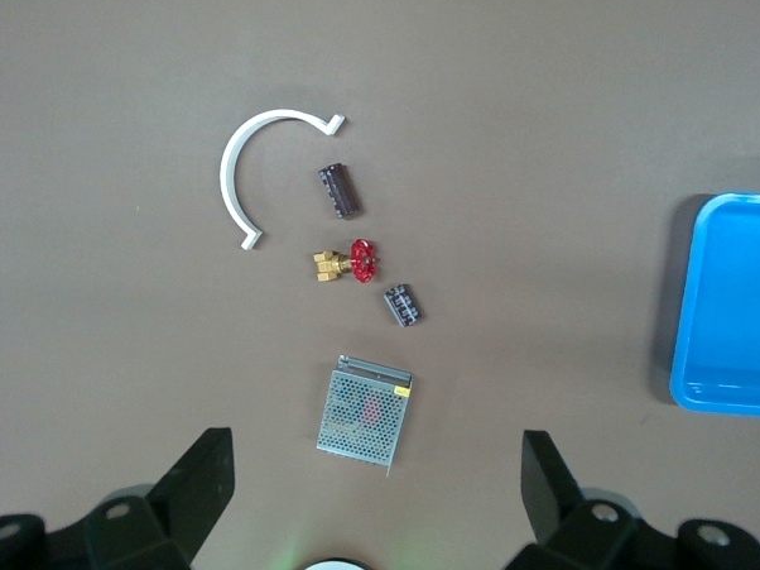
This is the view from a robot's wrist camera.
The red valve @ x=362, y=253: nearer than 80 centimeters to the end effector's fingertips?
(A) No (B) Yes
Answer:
B
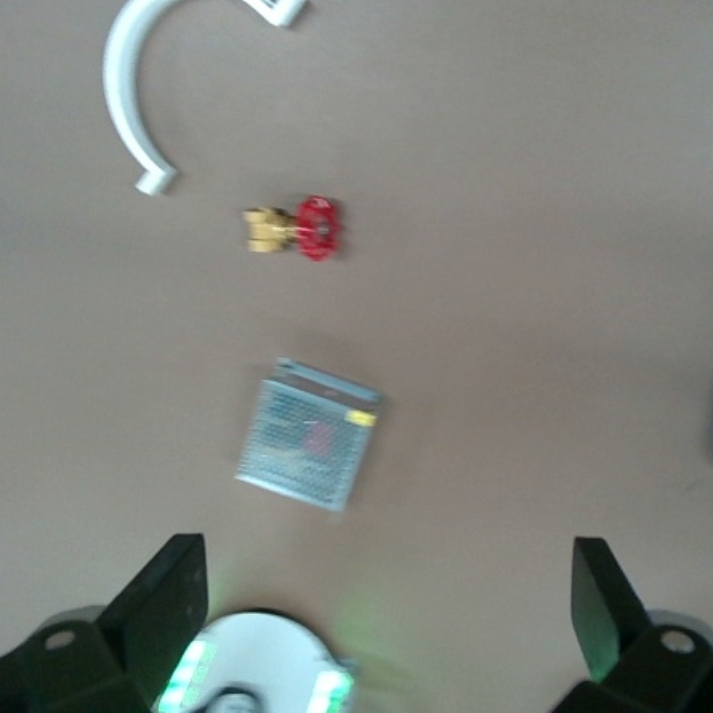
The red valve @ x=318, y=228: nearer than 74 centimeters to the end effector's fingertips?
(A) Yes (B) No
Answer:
A
